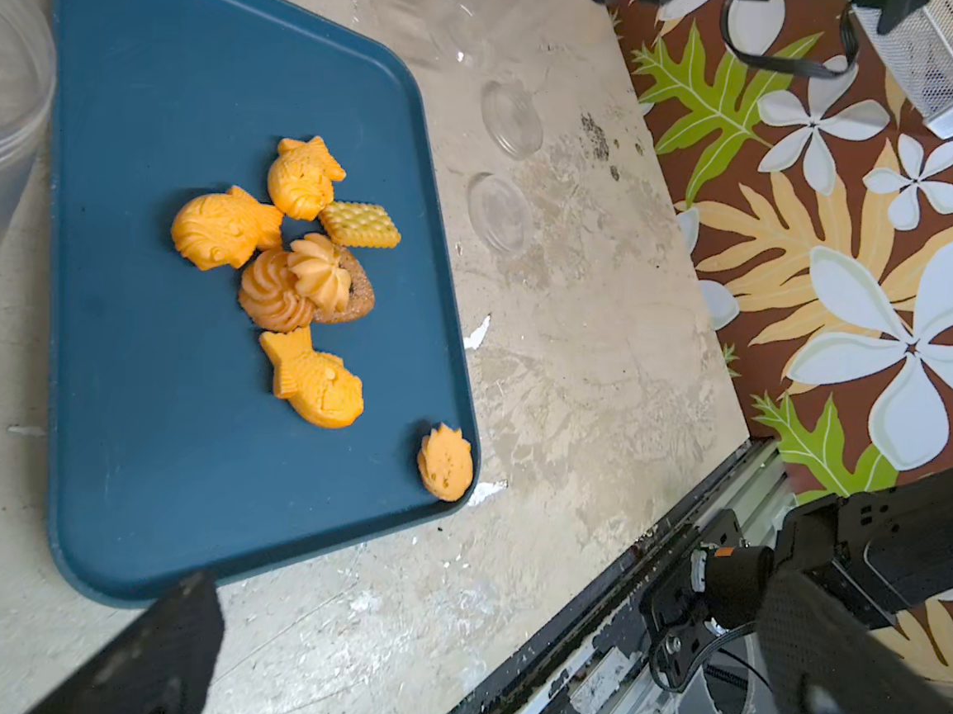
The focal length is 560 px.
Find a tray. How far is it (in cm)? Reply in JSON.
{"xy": [195, 477], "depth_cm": 24.7}
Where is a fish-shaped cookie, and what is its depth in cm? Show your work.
Position in the image: (316, 385)
Endpoints: (262, 333), (353, 421)
Apparent span = √((353 - 262)² + (421 - 333)²) = 127 px
True span ≈ 6.3 cm
Distance = focal length · true span / apparent span = 560 · 6.3 / 127 = 27.8 cm
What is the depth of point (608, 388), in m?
0.51
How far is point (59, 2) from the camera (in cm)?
25.6
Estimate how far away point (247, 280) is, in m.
0.28
